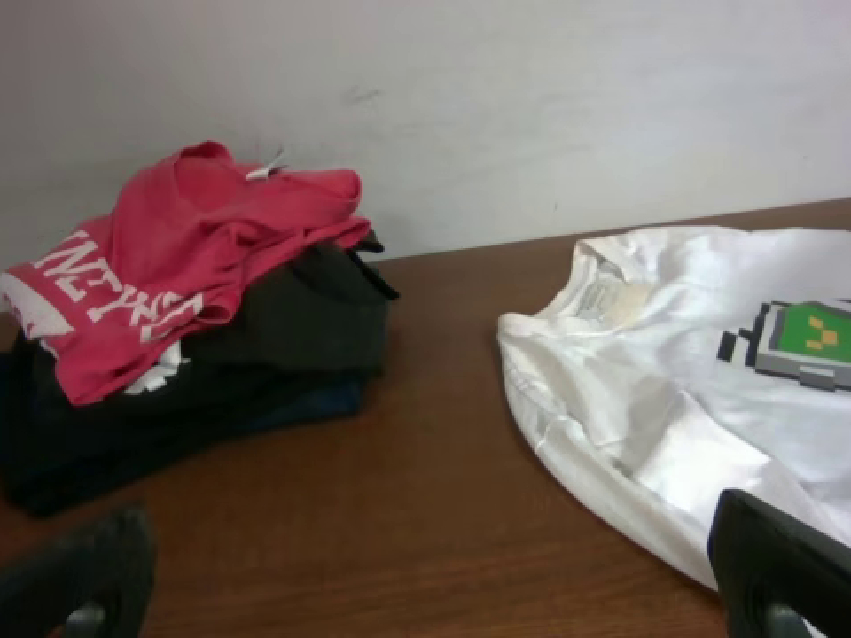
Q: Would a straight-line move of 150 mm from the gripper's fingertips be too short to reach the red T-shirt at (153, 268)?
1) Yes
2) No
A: 1) Yes
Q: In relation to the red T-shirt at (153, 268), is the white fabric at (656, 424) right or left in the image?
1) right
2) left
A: 1) right
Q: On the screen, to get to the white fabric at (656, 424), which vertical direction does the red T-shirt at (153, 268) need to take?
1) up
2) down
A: 2) down
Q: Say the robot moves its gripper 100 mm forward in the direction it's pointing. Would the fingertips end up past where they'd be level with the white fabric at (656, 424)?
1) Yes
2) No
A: 2) No
